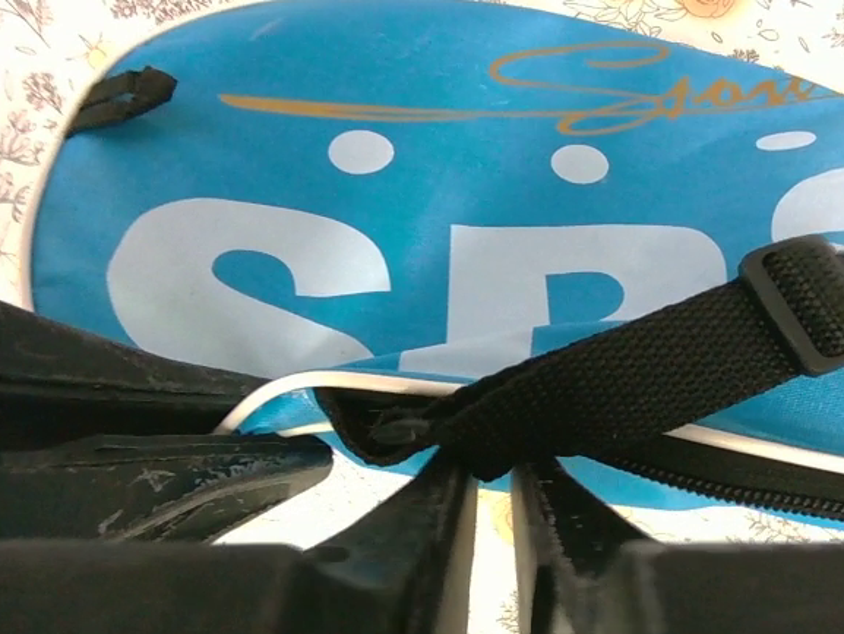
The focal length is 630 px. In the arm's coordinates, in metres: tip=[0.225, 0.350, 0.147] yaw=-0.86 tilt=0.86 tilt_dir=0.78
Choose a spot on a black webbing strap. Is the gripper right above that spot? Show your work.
Black webbing strap: at (815, 311)
Where the gripper would land: (524, 393)
Error right in the image ~ 0.058 m
Error up in the image ~ 0.027 m
Image right, in the arm's axes = (cos(yaw), sin(yaw)) = (cos(-0.86), sin(-0.86)) = (0.652, -0.758)
Image up, in the arm's axes = (-sin(yaw), cos(yaw)) = (0.758, 0.652)
Move = error right * image right + error up * image up = 0.058 * (0.652, -0.758) + 0.027 * (0.758, 0.652) = (0.058, -0.026) m
Target = tip + move = (0.225, 0.350) + (0.058, -0.026) = (0.283, 0.324) m
Distance to move = sqrt(0.058**2 + (-0.026)**2) = 0.064 m
Lined up (within 0.02 m)? 0.064 >= 0.02, so no
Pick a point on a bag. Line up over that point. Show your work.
Bag: at (436, 189)
Where the gripper would land: (524, 393)
Error right in the image ~ -0.022 m
Error up in the image ~ 0.071 m
Image right, in the arm's axes = (cos(yaw), sin(yaw)) = (cos(-0.86), sin(-0.86)) = (0.652, -0.758)
Image up, in the arm's axes = (-sin(yaw), cos(yaw)) = (0.758, 0.652)
Move = error right * image right + error up * image up = -0.022 * (0.652, -0.758) + 0.071 * (0.758, 0.652) = (0.039, 0.063) m
Target = tip + move = (0.225, 0.350) + (0.039, 0.063) = (0.264, 0.413) m
Distance to move = sqrt(0.039**2 + 0.063**2) = 0.074 m
Lined up to begin with (within 0.02 m)? 0.074 >= 0.02, so no
